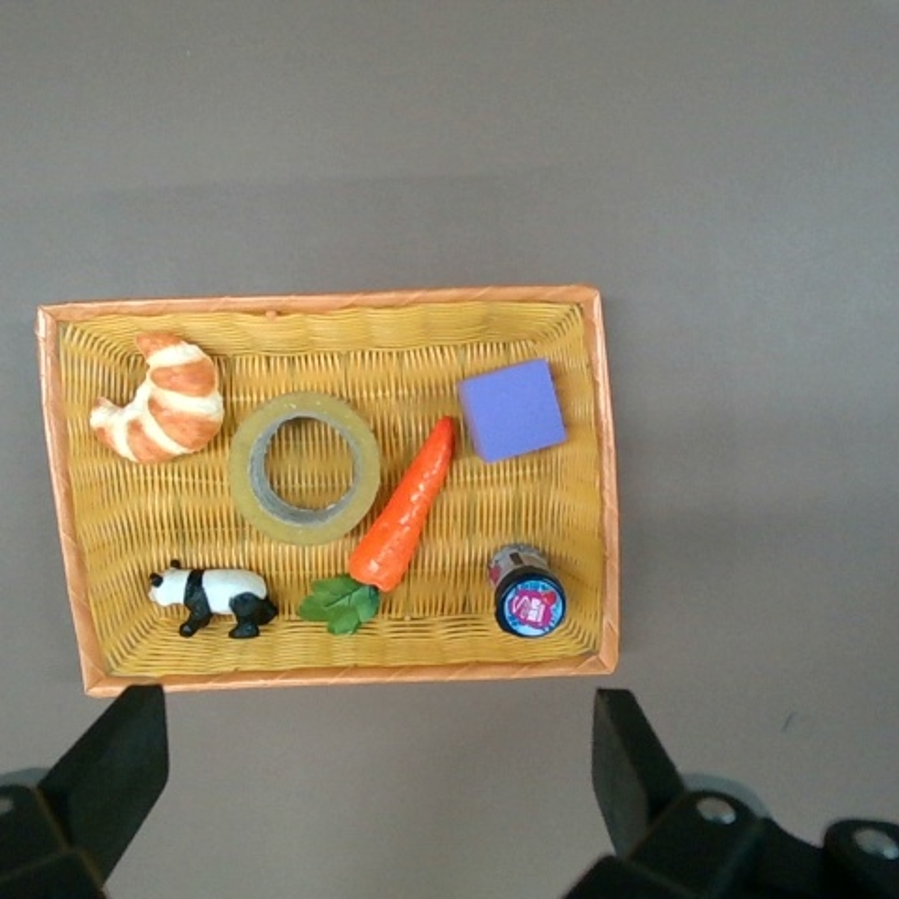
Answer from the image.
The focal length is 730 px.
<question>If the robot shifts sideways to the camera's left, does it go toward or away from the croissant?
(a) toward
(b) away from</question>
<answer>a</answer>
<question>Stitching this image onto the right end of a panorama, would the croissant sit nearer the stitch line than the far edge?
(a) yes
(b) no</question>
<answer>a</answer>
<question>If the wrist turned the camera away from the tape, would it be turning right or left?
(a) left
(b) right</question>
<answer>b</answer>
